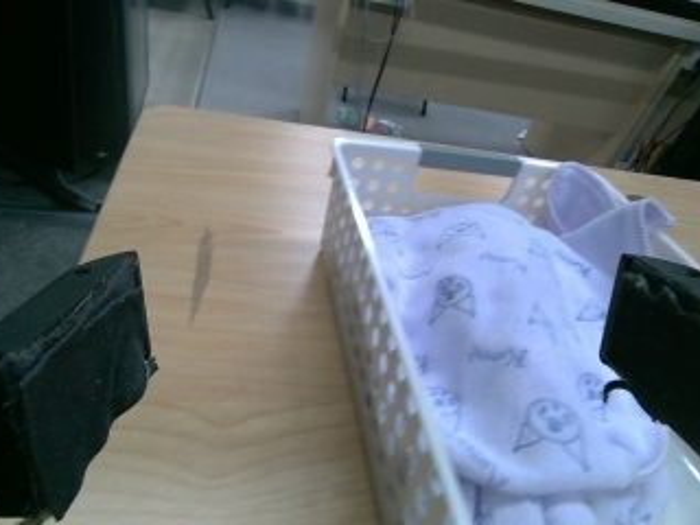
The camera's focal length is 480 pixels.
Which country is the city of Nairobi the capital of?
Nairobi is the capital of Kenya.
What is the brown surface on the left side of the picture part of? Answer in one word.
Table
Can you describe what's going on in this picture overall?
A light wood table fills much of the view, and on it sits a pale plastic container with holes in its sides, holding soft lavender fabric printed with little animal faces. Two dark gripper fingers reach in from the left and right edges. Behind the table there is another desk and some cables in what looks like an indoor workspace.
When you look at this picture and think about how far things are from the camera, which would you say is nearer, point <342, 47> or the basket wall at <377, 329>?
the basket wall at <377, 329>
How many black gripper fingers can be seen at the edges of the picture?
There are two black gripper fingers.
